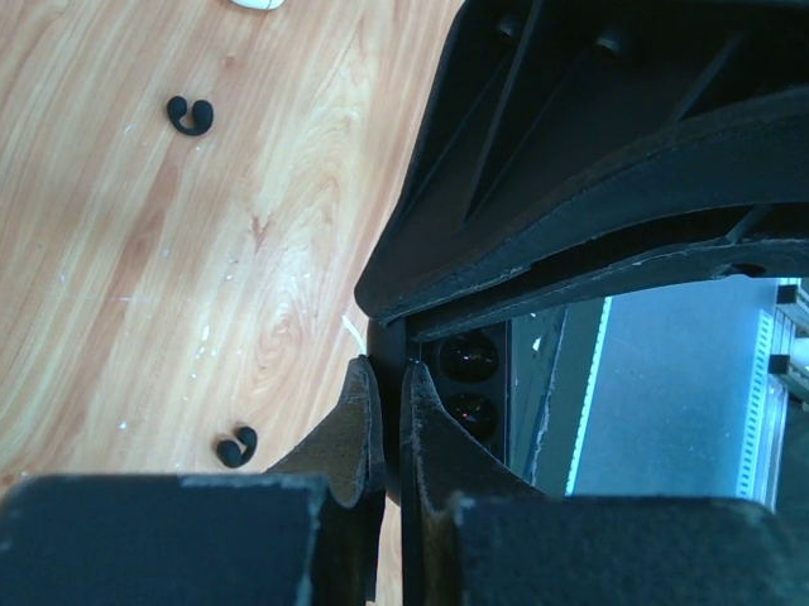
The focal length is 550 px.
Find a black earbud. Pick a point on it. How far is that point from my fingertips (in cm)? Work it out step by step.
Where the fingertips would meet: at (394, 372), depth ~ 14.9 cm
Black earbud: at (178, 106), depth ~ 32.7 cm
Forward = object depth - fingertip depth = 32.7 - 14.9 = 17.8 cm
Right of the fingertips ~ -13.1 cm
Down from the fingertips ~ -13.9 cm
Total distance = sqrt(forward**2 + right**2 + down**2) = sqrt(17.8**2 + (-13.1)**2 + (-13.9)**2) = 26.1 cm
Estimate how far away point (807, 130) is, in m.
0.062
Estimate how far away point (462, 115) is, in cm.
12.6
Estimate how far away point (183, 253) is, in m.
0.335
